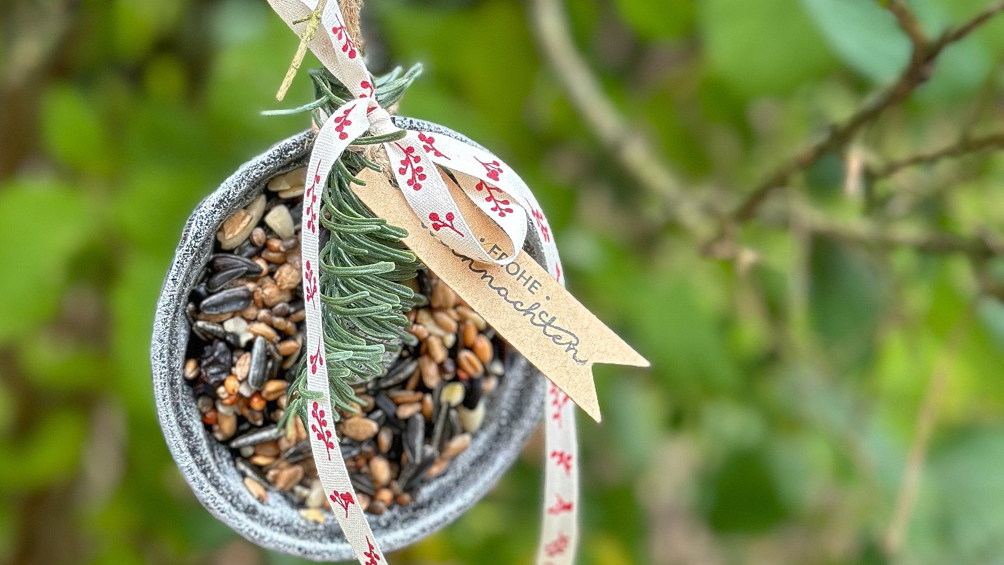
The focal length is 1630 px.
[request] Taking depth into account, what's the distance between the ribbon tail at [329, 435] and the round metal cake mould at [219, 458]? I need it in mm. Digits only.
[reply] 38
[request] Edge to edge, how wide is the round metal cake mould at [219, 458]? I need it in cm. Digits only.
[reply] 8.3
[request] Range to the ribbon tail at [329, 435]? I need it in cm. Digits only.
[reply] 33.8
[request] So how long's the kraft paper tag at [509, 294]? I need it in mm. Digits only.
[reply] 73
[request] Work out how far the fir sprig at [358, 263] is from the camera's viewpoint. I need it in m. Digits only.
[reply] 0.356
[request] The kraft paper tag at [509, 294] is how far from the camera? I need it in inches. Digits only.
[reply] 13.7
